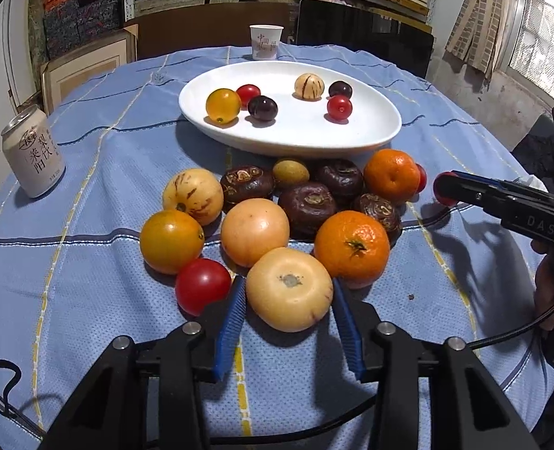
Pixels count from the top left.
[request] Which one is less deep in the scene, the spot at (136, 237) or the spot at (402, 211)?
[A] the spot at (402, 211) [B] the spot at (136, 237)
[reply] [B]
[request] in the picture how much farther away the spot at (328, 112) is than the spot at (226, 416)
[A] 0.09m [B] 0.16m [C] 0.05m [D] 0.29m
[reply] [B]
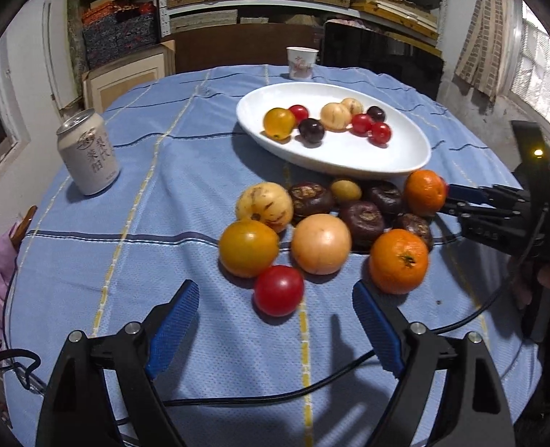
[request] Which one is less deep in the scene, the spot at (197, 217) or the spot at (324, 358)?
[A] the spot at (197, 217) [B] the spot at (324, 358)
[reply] [B]
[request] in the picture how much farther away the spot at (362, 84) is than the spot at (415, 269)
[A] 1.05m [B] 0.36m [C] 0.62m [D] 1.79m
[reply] [B]
